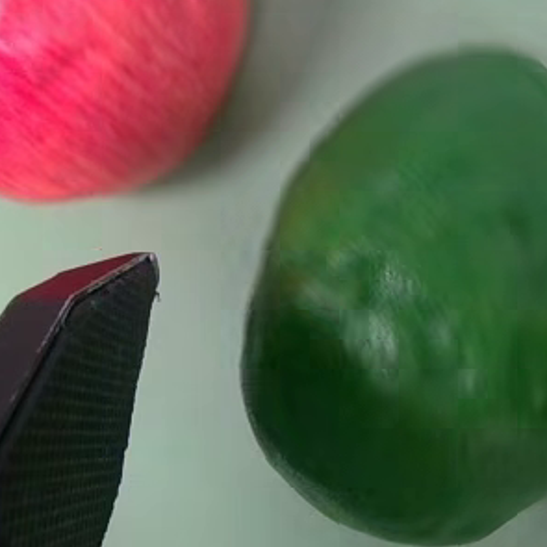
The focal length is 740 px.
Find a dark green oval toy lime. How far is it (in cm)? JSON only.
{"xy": [442, 295], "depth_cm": 8.7}
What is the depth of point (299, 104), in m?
0.15
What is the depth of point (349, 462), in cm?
9.2
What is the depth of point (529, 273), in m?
0.09
